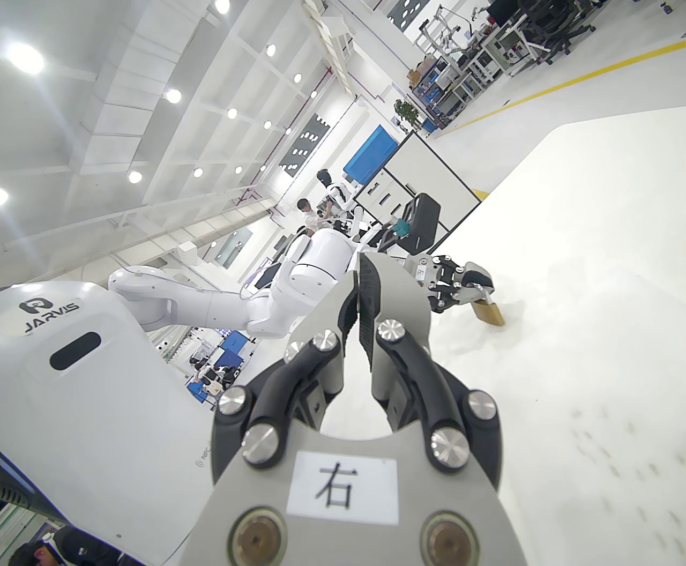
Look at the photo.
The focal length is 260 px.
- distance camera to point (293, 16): 4.2 m
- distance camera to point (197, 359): 4.6 m
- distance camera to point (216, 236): 6.1 m
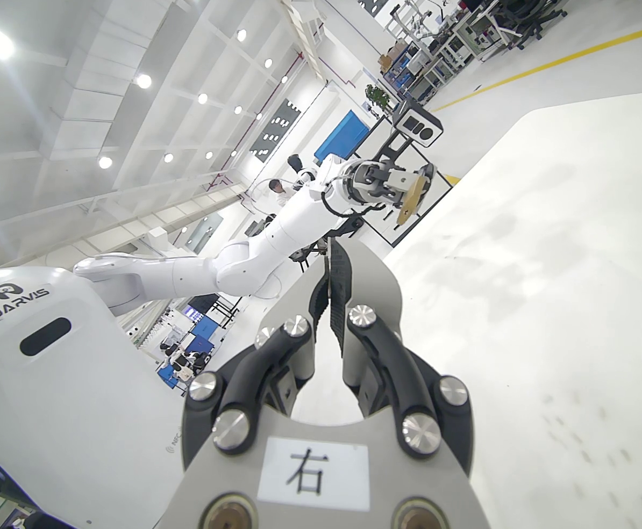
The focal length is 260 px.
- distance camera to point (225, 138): 6.0 m
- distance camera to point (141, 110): 3.6 m
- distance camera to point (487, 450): 0.2 m
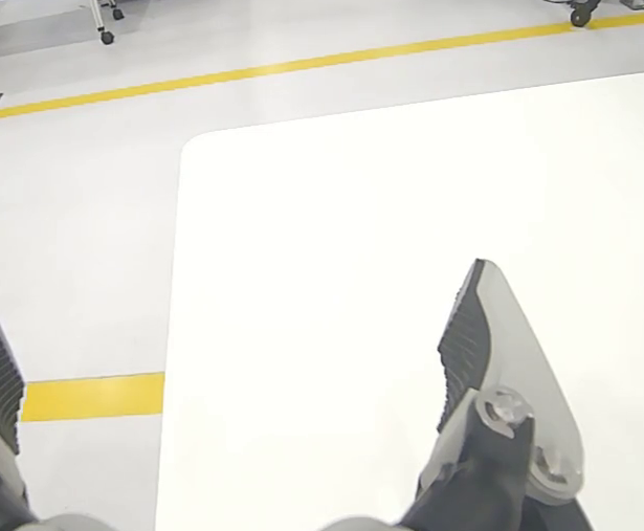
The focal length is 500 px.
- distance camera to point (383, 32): 2.3 m
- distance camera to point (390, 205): 0.4 m
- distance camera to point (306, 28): 2.4 m
